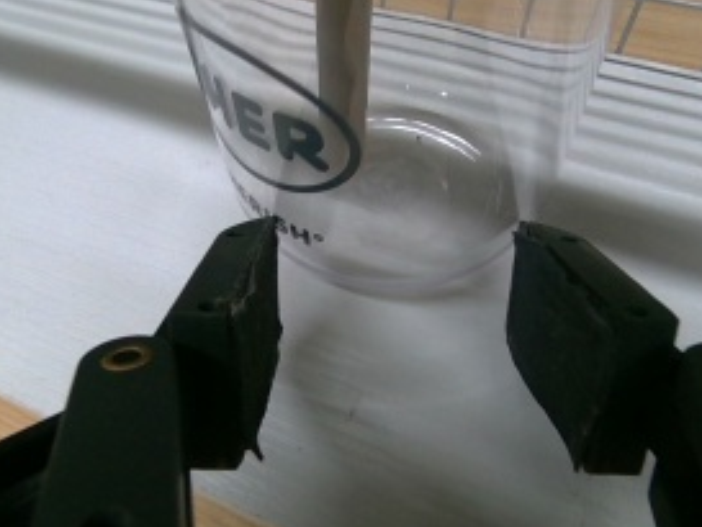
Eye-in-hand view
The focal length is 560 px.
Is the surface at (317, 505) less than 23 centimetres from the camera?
yes

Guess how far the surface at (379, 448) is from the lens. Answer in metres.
Its depth is about 0.106 metres.

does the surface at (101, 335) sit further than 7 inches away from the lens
no

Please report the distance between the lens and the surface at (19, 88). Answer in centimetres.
That's 16.9 centimetres.

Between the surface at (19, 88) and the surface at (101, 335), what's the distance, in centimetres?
That's roughly 9.7 centimetres.

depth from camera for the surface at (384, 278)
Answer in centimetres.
Roughly 10.7 centimetres.

